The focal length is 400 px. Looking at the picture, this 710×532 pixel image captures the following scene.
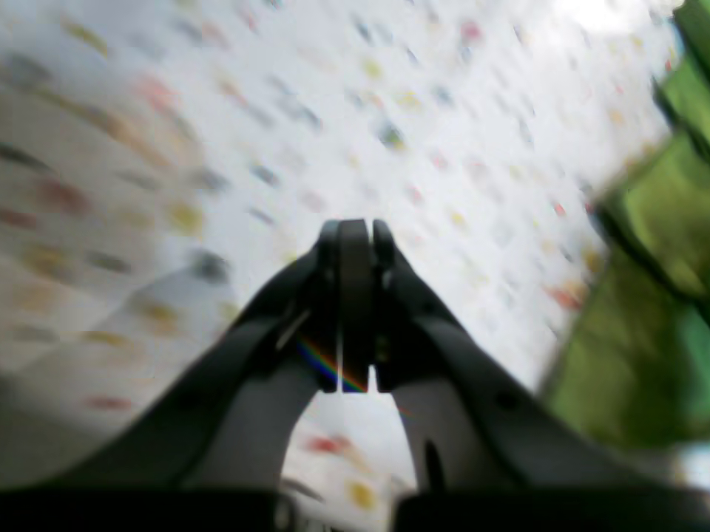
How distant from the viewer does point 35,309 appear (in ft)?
0.507

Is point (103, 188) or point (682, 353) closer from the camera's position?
point (103, 188)

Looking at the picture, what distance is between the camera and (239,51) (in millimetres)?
193

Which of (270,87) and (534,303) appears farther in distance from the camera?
(534,303)

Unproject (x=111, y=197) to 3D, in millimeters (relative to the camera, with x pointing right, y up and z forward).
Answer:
(-104, 29, 171)

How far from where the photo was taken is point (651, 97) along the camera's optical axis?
279 millimetres

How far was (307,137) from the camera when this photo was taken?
0.201 metres

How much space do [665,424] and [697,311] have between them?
0.082 meters

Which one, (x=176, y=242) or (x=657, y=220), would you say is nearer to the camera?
(x=176, y=242)

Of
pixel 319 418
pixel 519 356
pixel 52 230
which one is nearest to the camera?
pixel 52 230

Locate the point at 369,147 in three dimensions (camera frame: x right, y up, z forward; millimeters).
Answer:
(7, 62, 211)

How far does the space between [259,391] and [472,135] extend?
205 mm

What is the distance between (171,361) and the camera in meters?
0.173

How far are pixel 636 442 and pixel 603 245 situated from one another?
0.129 metres

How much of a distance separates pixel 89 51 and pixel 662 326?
361 mm

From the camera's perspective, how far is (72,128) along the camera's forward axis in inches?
6.59

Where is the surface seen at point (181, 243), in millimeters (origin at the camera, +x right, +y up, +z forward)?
(-78, 10, 179)

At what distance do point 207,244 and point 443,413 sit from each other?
14.3cm

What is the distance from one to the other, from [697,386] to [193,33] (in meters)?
0.370

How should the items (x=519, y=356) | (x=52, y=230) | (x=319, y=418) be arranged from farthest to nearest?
(x=519, y=356)
(x=319, y=418)
(x=52, y=230)

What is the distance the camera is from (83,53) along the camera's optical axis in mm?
170

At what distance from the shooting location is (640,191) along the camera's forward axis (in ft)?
0.873

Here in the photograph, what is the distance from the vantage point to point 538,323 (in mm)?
240
